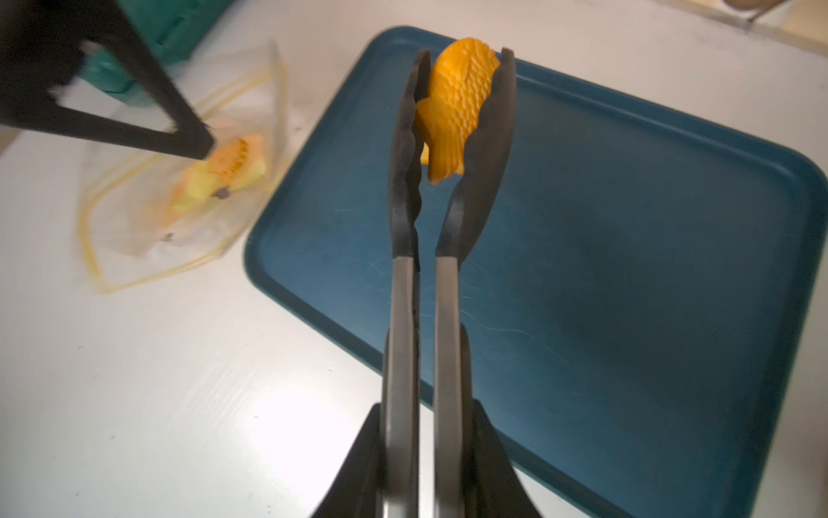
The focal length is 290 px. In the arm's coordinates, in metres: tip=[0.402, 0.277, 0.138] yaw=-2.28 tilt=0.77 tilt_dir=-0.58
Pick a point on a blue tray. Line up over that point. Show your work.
Blue tray: at (636, 277)
Where the gripper would land: (422, 419)
Error right in the image ≈ 0.140 m
Error up in the image ≈ 0.069 m
Image right, in the arm's axes = (cos(yaw), sin(yaw)) = (cos(-2.28), sin(-2.28)) = (-0.651, -0.759)
Image up, in the arm's axes = (-sin(yaw), cos(yaw)) = (0.759, -0.651)
Move = error right × image right + error up × image up = 0.140 × (-0.651, -0.759) + 0.069 × (0.759, -0.651) = (-0.039, -0.151) m
Goal = tip + move = (0.402, 0.277) + (-0.039, -0.151) = (0.363, 0.126) m
Length of the move = √((-0.039)² + (-0.151)²) = 0.156 m
Already lined up (within 0.02 m)? 0.156 ≥ 0.02, so no
